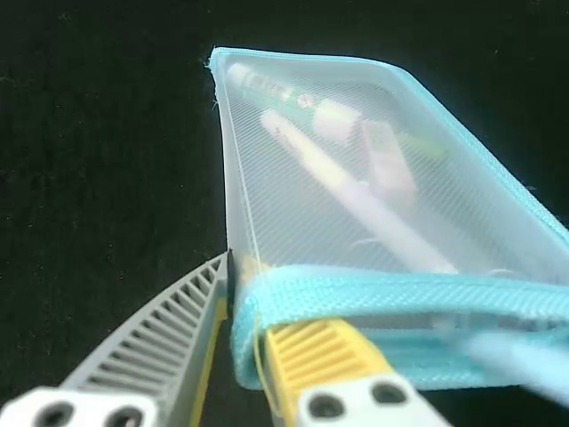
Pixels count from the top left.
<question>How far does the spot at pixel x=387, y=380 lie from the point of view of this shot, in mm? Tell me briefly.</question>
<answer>It's roughly 74 mm from the lens.</answer>
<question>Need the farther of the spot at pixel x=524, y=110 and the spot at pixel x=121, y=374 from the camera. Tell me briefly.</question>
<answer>Probably the spot at pixel x=524, y=110.</answer>
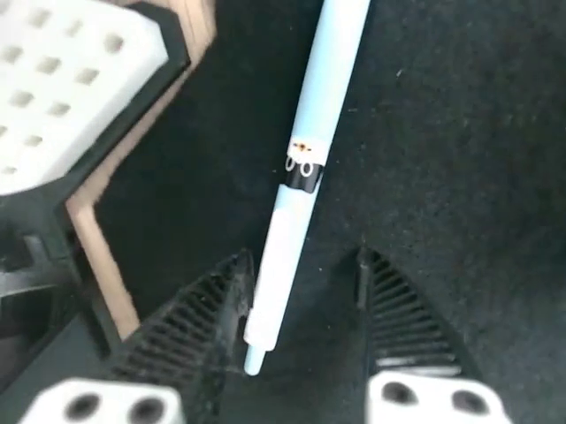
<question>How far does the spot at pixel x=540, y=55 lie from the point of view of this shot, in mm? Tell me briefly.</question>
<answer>It's roughly 118 mm from the lens.</answer>
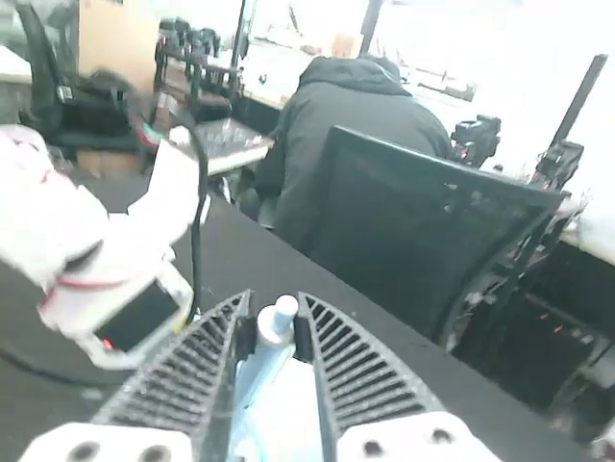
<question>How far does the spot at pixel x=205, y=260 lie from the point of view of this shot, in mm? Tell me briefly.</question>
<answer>It's roughly 566 mm from the lens.</answer>
